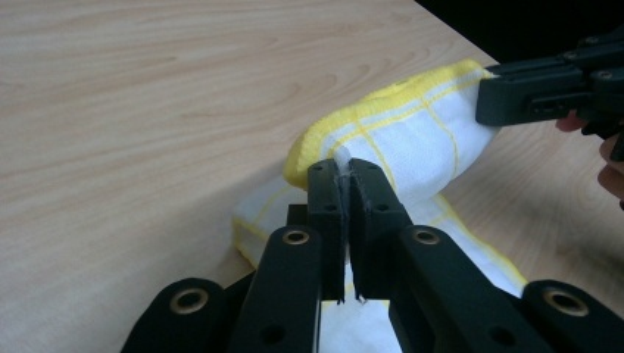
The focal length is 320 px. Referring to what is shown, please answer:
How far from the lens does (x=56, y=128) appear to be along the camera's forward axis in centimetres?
17.2

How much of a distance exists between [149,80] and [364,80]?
7.06 inches

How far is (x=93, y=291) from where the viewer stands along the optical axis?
13.2 cm

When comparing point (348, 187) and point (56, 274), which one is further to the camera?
point (56, 274)

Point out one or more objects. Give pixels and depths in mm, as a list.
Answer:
- cloth (411, 138): 119 mm

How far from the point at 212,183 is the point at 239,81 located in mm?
97

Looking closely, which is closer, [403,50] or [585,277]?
[585,277]

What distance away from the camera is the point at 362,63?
314mm

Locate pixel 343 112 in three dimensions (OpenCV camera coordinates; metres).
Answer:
(0.011, -0.023, 0.115)

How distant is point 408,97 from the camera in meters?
0.133

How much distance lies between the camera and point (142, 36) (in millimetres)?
240

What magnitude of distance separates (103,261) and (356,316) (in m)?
0.120

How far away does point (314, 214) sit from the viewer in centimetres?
7.7

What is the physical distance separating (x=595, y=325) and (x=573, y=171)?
0.335 metres

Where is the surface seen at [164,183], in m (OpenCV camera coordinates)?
(-0.080, 0.003, 0.172)

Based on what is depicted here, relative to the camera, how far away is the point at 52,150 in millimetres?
164

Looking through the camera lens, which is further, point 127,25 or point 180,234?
point 127,25

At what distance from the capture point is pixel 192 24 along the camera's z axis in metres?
0.269
